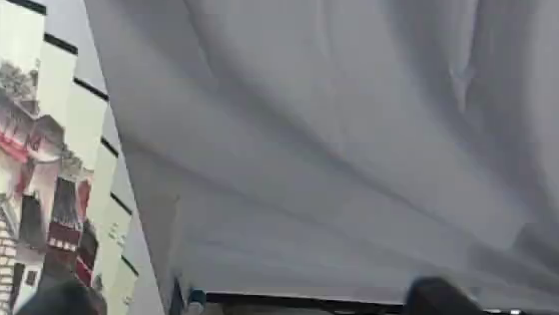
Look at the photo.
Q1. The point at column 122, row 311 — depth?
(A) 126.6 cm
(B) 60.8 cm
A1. B

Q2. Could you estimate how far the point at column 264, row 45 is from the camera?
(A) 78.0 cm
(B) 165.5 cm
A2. B

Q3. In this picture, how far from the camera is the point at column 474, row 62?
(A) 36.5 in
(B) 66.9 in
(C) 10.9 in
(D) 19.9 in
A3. B

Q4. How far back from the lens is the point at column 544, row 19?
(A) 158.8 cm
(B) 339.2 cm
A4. A

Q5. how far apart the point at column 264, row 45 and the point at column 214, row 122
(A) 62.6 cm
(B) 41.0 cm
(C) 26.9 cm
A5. C

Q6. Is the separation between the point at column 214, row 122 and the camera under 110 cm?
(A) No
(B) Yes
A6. A

